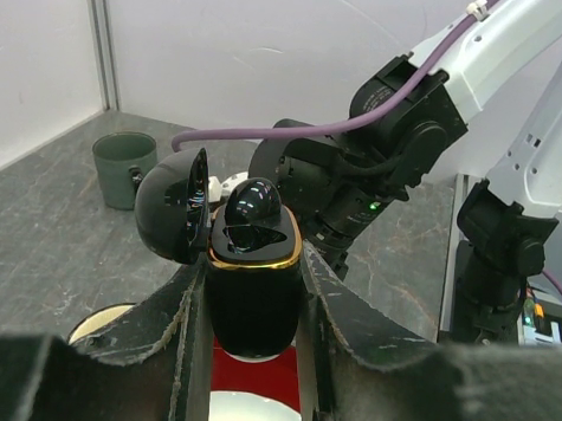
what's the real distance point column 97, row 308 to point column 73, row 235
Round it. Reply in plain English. 14 cm
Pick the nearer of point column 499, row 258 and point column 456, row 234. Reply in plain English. It's point column 499, row 258.
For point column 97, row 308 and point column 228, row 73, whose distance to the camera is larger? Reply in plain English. Point column 228, row 73 is further away.
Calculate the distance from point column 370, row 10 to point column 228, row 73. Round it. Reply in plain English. Somewhere around 28 cm.
